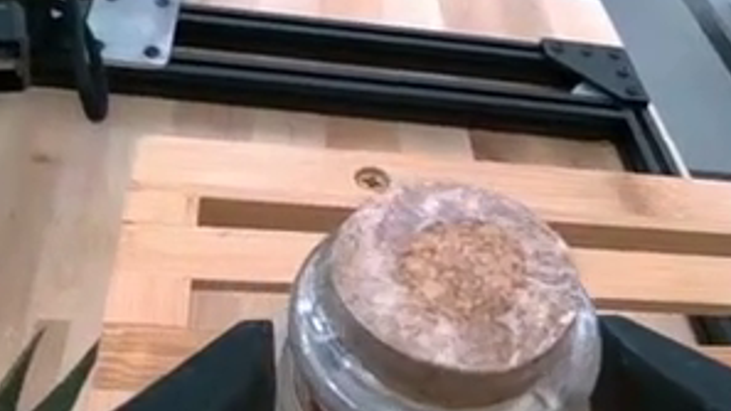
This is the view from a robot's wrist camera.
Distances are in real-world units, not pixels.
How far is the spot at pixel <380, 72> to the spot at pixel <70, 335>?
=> That's roughly 0.243m.
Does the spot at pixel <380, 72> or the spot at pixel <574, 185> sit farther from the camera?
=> I think the spot at pixel <380, 72>.
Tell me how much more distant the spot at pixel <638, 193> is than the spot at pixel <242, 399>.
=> Roughly 0.120m farther from the camera.
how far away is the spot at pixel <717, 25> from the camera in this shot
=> Roughly 2.334m from the viewpoint.
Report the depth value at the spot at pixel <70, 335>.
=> Its depth is about 0.334m.
